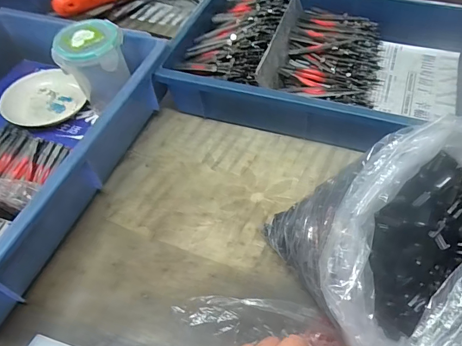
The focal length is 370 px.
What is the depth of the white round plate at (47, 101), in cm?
52.8
